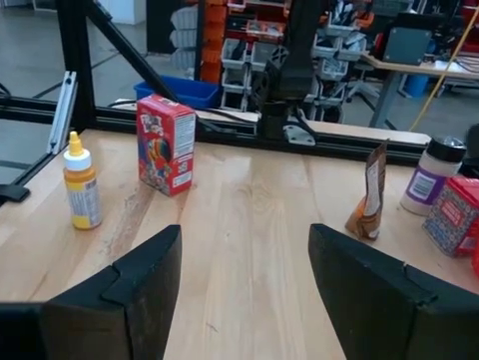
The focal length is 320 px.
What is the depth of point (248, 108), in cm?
212.7
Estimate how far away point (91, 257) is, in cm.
35.3
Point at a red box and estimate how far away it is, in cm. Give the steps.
Pixel: (166, 119)
Edges: (166, 99), (166, 194)
Apparent size = 194 - 99 = 95 px
Real size ≈ 13.0 cm
Depth = focal length · real size / apparent size = 320 · 13.0 / 95 = 43.8 cm
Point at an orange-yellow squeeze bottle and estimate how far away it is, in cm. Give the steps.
Pixel: (79, 173)
Edges: (66, 182), (96, 177)
Apparent size = √((96 - 66)² + (182 - 177)²) = 30 px
Real size ≈ 3.3 cm
Depth = focal length · real size / apparent size = 320 · 3.3 / 30 = 35.2 cm
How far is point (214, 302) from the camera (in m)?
0.32
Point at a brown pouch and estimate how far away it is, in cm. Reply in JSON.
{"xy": [363, 223], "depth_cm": 39.8}
